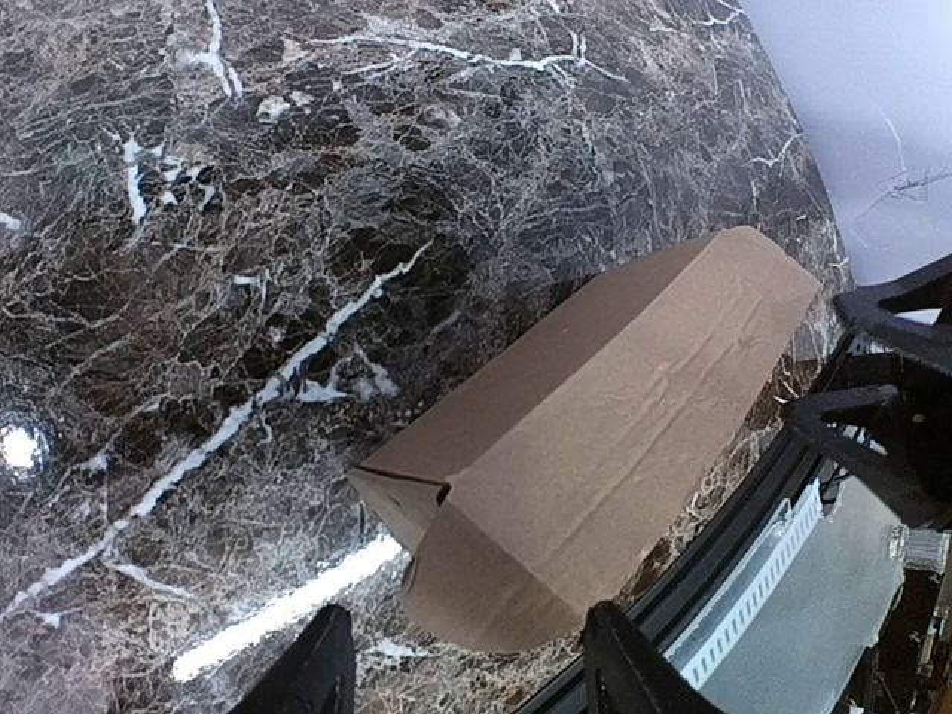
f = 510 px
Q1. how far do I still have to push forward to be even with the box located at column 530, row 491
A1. 3.9 centimetres.

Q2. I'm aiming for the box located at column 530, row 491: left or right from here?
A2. Right.

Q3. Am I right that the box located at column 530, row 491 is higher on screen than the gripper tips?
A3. Yes.

